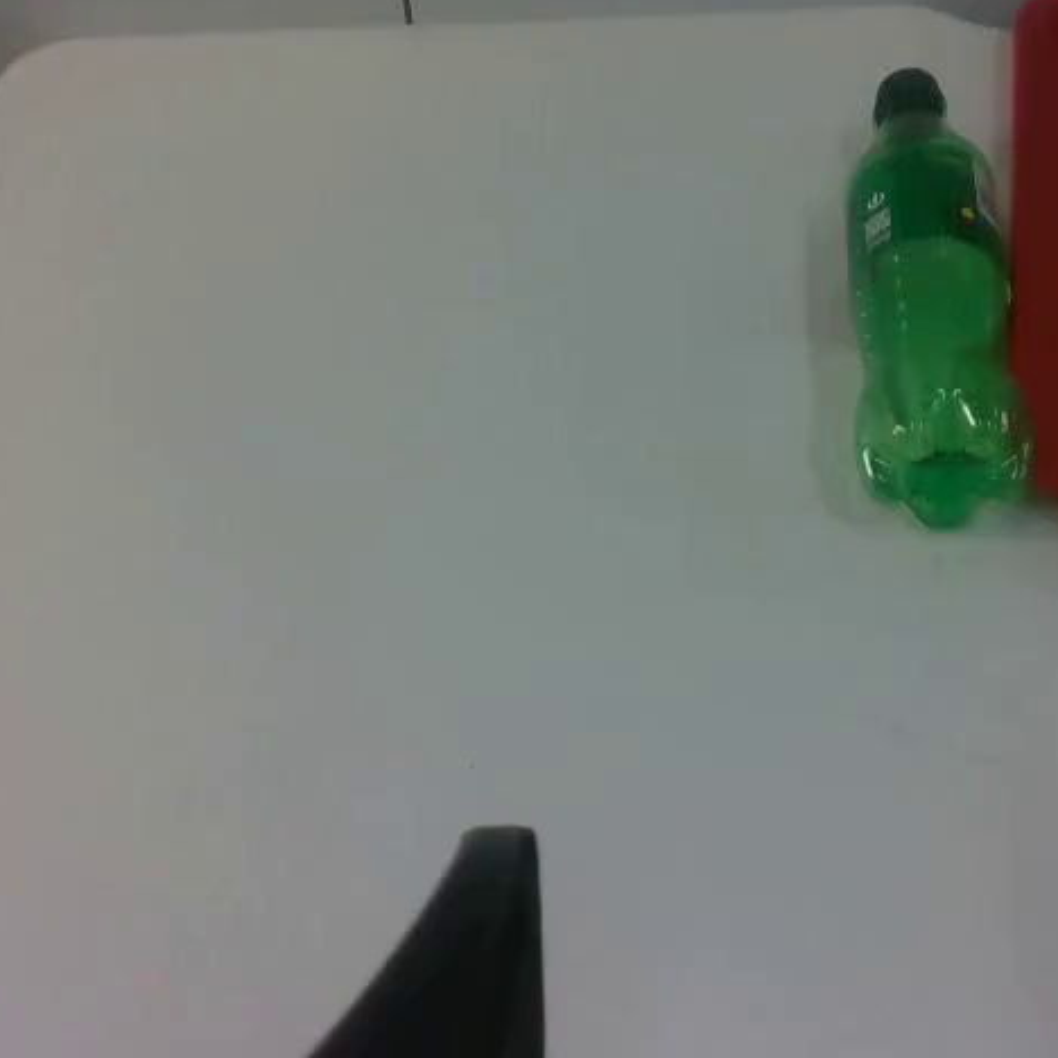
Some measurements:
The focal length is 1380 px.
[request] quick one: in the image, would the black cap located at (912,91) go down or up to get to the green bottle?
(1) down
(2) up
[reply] (1) down
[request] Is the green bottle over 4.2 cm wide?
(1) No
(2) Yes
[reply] (2) Yes
